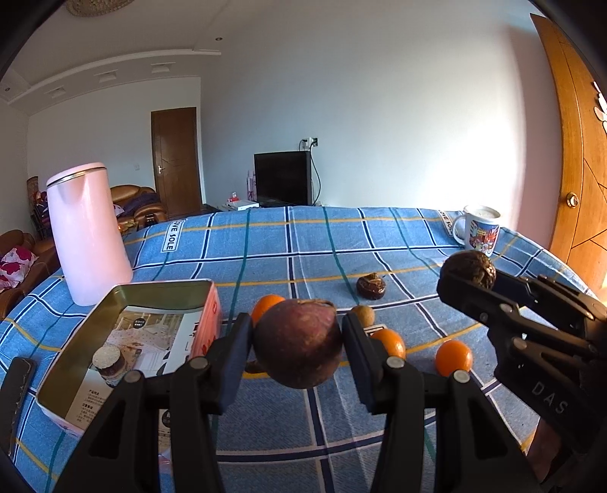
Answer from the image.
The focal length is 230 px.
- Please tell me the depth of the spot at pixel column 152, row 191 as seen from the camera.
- 304.7 cm
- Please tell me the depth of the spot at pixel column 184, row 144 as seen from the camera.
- 355.2 cm
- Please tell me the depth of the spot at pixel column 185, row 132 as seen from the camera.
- 346.8 cm
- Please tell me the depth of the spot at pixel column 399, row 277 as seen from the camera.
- 33.3 cm
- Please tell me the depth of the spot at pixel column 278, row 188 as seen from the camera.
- 192.1 cm
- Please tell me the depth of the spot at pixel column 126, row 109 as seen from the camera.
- 252.1 cm
